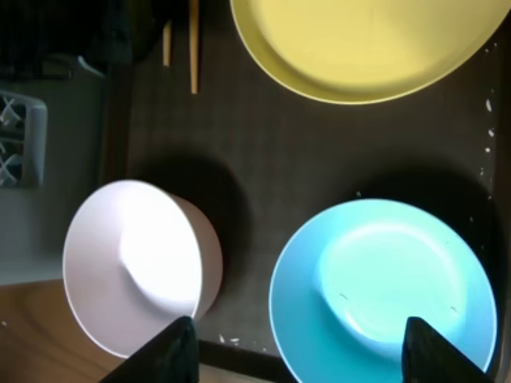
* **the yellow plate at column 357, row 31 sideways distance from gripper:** Right 3.9cm
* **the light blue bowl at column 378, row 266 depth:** 26.6cm
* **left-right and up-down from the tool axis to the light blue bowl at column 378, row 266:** Right 5.2cm and down 7.8cm
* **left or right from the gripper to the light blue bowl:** Right
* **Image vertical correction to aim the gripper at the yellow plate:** Up
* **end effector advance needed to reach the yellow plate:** 22.2cm
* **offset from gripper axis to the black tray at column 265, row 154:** Left 2.2cm and down 2.4cm
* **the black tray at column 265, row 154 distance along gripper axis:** 21.2cm
